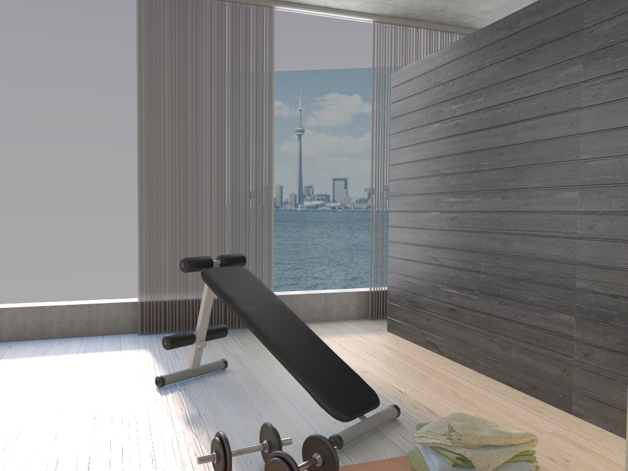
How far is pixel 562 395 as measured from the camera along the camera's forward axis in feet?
9.09

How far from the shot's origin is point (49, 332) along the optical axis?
4.19 meters

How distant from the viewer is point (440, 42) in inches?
203

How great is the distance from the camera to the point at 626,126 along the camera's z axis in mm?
2416

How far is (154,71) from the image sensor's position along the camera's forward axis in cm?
429

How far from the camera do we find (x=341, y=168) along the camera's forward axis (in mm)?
33855

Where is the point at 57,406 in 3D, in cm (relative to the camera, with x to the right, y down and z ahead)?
(-130, 87, 277)

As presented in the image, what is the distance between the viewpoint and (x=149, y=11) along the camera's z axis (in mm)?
4258

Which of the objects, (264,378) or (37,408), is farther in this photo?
(264,378)

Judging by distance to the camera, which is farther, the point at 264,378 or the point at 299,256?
the point at 299,256

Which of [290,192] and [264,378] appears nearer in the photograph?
[264,378]

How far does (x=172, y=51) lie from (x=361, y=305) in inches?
108

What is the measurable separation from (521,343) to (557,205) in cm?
81

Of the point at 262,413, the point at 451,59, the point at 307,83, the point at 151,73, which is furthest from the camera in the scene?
the point at 307,83

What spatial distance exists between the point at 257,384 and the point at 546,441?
155 centimetres

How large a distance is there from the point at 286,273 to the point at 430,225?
1223 inches

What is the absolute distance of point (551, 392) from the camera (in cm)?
284

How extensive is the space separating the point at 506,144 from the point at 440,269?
104 centimetres

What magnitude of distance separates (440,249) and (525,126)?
110cm

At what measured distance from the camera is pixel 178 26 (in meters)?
4.36

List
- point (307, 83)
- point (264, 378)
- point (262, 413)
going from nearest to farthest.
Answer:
point (262, 413), point (264, 378), point (307, 83)

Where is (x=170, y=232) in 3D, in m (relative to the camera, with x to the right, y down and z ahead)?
(-1.16, -0.02, 4.39)

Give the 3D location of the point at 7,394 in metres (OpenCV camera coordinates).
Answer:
(-1.66, 0.86, 2.95)
